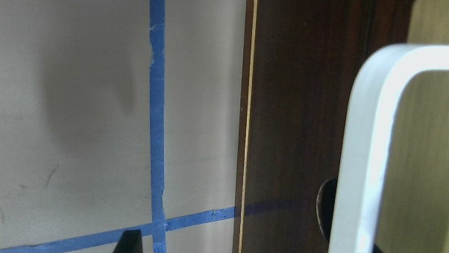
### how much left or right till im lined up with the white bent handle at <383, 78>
38 mm to the right

